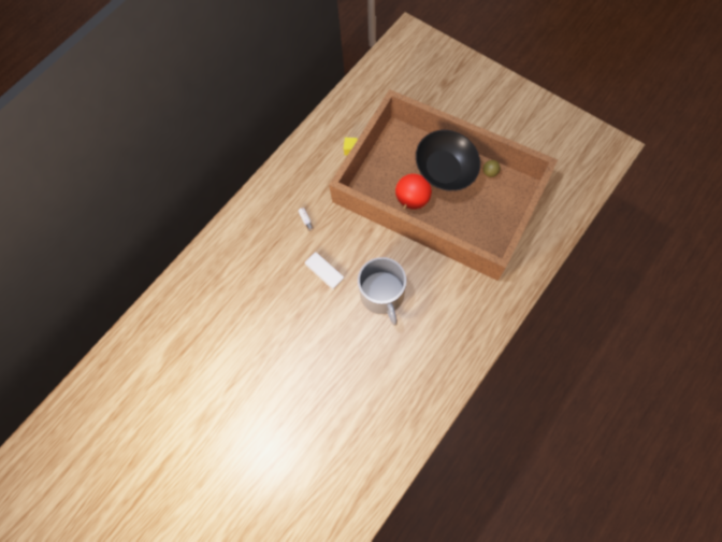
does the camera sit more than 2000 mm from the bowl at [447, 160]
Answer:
Nope
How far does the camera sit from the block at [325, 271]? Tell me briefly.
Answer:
Its depth is about 1099 mm.
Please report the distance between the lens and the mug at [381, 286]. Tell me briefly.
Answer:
Approximately 1097 mm.
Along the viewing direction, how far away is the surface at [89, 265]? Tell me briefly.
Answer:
Around 1293 mm.
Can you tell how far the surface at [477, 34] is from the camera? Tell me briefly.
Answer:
2235 mm, roughly.
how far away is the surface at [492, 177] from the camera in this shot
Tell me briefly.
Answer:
Approximately 1172 mm.
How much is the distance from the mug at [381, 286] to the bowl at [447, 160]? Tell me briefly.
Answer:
About 299 mm, straight-line.
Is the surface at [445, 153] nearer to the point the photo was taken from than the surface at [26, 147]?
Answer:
Nope
